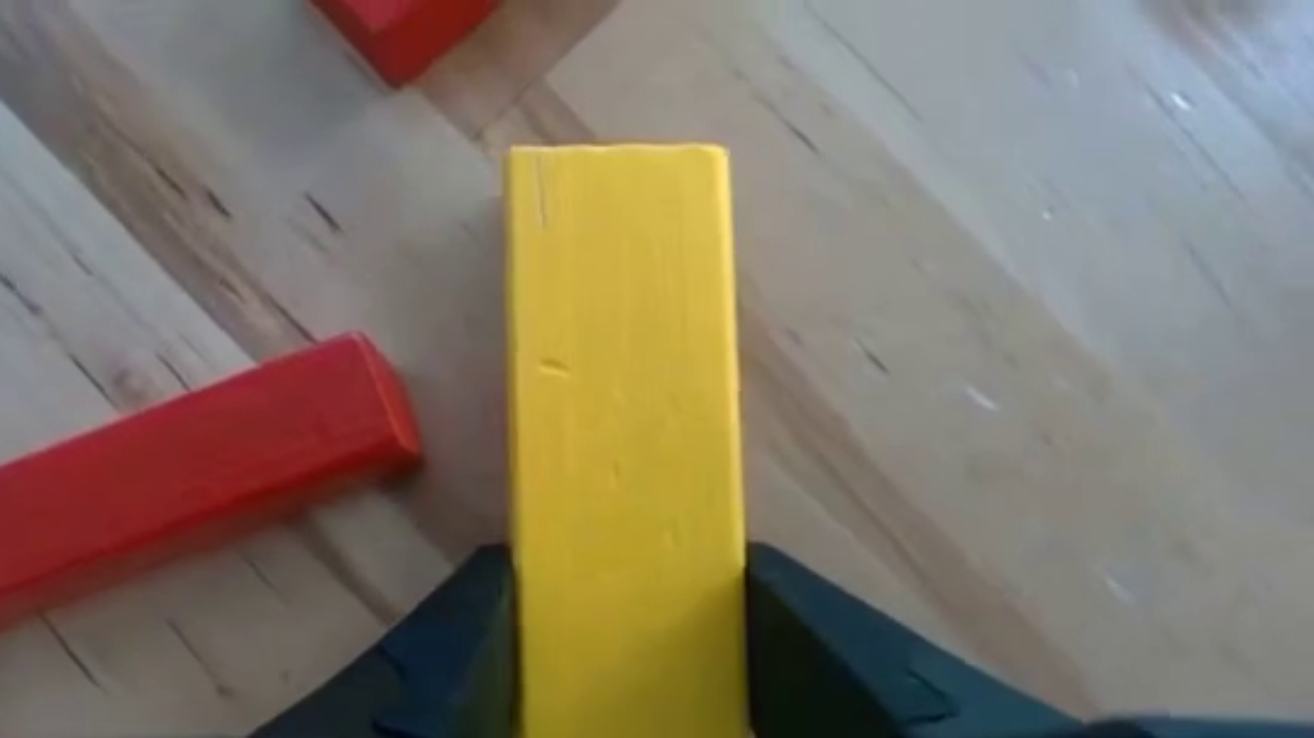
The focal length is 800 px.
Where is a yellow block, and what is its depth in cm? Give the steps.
Position in the image: (628, 529)
Edges: (513, 511), (740, 505)
Span in the image = sqrt((740 - 513)^2 + (511 - 505)^2) = 227 px
Real span: about 2.7 cm
Depth = focal length * real span / span in the image = 800 * 2.7 / 227 = 9.5 cm
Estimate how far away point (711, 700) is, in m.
0.094
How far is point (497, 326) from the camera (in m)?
0.104
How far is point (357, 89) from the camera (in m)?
0.104
